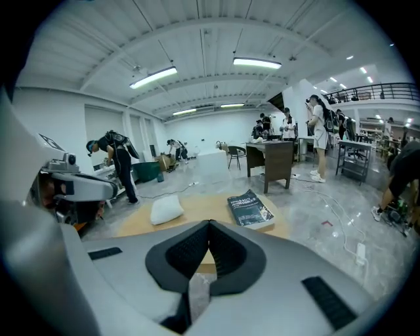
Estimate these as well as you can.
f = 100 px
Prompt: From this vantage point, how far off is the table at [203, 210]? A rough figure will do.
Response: 0.6 metres.

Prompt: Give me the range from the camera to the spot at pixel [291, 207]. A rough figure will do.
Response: 1.0 metres.

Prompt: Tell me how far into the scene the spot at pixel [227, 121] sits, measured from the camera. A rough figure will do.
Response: 4.5 metres.

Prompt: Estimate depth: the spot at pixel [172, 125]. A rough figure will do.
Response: 4.5 metres.

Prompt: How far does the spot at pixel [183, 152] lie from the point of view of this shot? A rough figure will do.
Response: 4.5 metres.

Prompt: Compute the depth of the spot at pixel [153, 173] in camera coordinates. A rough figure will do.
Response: 3.0 metres.

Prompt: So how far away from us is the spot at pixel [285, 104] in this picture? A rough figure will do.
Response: 2.8 metres.

